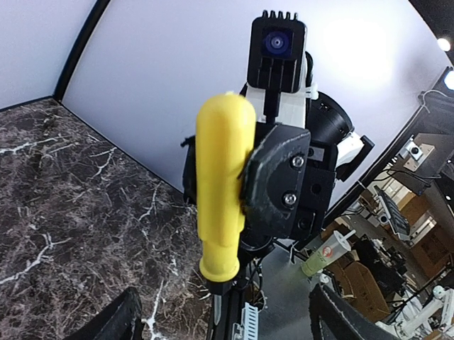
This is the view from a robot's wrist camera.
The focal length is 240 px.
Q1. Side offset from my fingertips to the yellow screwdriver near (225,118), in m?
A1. My estimate is 0.001 m to the left.

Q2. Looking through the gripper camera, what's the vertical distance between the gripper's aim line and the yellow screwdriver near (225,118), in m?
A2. 0.073 m up in the tool frame.

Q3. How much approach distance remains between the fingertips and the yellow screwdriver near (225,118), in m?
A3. The yellow screwdriver near (225,118) is 0.006 m ahead.

